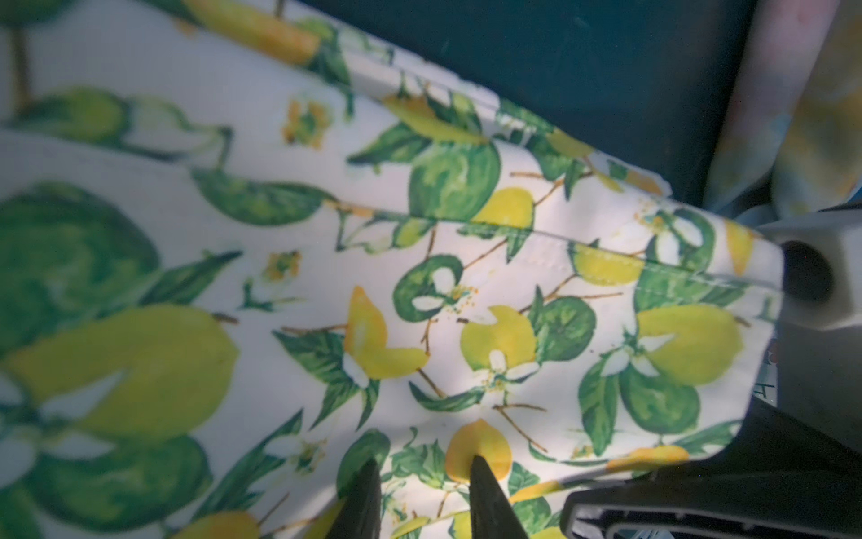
How much should the hand move in the plane at right angles to the fingers to point right at the lemon cloth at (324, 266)?
A. right: 2.3 cm, then down: 6.0 cm
B. right: 2.3 cm, then up: 6.0 cm
C. left: 2.3 cm, then down: 6.0 cm
D. left: 2.3 cm, then up: 6.0 cm
D. left: 2.3 cm, then up: 6.0 cm
depth from camera for the lemon cloth
A. 2.2 cm
B. 4.7 cm
C. 3.2 cm
D. 6.8 cm
D. 6.8 cm
